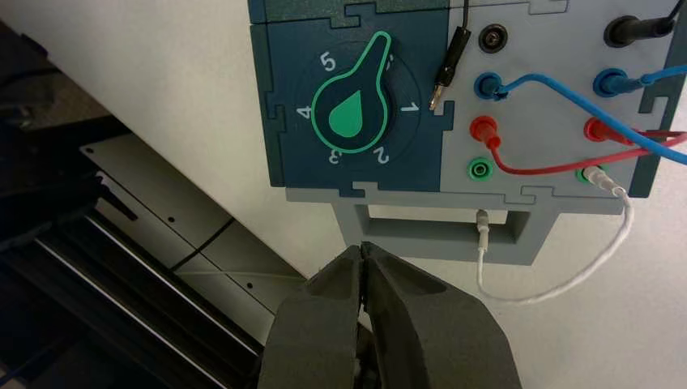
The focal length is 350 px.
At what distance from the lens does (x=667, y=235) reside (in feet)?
0.894

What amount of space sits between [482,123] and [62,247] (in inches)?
15.48

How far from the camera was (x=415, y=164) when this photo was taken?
0.205m

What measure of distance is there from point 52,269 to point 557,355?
0.488 metres

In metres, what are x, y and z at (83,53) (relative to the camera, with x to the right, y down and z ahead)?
(-0.246, -0.132, 0.325)

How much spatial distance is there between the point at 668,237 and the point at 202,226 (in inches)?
20.38

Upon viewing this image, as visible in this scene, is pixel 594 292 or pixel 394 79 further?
pixel 594 292

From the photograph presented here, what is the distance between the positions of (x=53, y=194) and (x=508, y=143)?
38.9 centimetres

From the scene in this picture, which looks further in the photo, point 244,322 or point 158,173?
point 158,173

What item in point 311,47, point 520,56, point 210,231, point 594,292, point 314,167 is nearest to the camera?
point 520,56

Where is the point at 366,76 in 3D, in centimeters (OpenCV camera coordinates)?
(1.3, -5.9, 17.5)

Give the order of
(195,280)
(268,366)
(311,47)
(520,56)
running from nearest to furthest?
(268,366) < (520,56) < (311,47) < (195,280)

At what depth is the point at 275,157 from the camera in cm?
22.3

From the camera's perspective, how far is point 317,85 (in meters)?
0.200

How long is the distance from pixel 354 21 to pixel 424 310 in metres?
0.159

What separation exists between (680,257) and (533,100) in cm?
22.3

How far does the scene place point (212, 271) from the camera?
470 mm

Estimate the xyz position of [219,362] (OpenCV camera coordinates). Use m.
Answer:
(-0.130, 0.181, 0.363)

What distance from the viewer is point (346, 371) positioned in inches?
2.71

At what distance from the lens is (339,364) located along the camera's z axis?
69 mm

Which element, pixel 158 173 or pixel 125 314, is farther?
pixel 158 173

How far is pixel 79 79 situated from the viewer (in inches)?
13.22

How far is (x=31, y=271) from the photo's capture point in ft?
1.008
